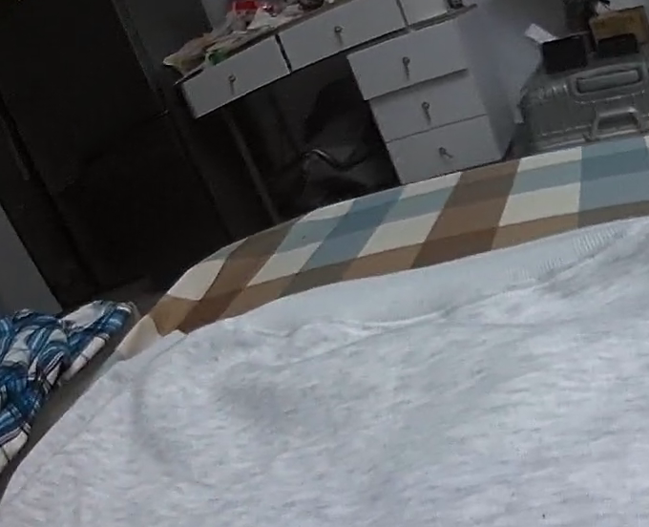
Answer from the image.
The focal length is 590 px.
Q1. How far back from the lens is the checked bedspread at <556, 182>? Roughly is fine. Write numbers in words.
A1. four hundred fifty-five millimetres

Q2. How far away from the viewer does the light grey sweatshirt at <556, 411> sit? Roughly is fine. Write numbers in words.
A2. one hundred seventy-seven millimetres

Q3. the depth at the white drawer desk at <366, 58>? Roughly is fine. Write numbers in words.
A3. one thousand six hundred eight millimetres

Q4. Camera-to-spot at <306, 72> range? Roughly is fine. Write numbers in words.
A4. two thousand twenty-four millimetres

